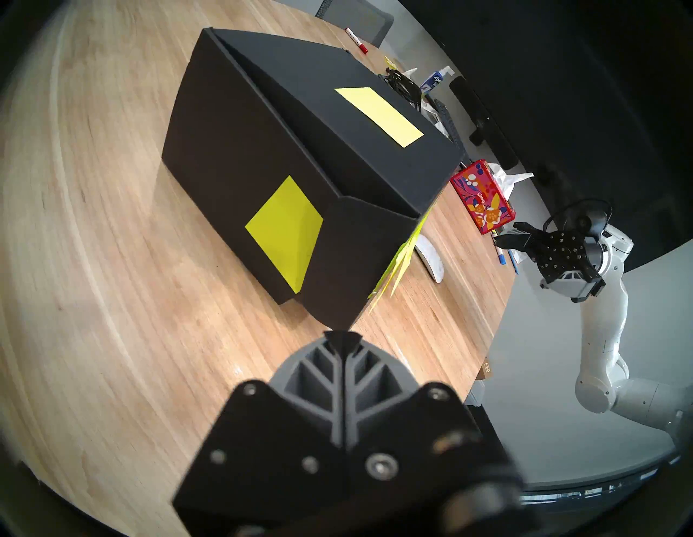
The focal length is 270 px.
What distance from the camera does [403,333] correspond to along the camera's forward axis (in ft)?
1.343

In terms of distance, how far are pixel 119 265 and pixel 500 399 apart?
2.001 metres

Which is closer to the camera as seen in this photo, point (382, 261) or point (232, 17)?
point (382, 261)

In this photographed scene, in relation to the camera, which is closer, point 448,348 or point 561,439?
point 448,348

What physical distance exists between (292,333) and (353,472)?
0.245 m

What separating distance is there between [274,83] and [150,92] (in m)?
0.244

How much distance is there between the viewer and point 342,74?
0.236 m

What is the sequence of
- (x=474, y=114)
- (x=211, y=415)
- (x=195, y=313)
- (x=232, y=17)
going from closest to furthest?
(x=211, y=415)
(x=195, y=313)
(x=232, y=17)
(x=474, y=114)

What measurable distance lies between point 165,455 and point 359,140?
0.912 feet

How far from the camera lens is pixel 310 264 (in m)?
0.206

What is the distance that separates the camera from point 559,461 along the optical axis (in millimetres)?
1397

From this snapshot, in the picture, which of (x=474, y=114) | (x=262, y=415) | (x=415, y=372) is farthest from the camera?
(x=474, y=114)

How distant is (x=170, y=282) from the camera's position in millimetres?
226

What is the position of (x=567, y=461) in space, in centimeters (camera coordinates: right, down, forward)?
(152.5, 133.2, 135.8)

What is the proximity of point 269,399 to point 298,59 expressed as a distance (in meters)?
0.253

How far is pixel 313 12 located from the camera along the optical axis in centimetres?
145.6

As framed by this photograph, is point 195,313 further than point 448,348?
No

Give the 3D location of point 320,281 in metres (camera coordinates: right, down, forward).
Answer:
(-0.020, 0.012, 0.214)

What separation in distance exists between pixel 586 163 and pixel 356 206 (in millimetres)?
1203

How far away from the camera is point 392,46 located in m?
1.259

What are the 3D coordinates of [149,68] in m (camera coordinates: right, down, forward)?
(-0.263, -0.267, 0.283)

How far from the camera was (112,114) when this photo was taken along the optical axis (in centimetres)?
23.4

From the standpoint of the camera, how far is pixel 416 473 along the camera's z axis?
0.050 metres
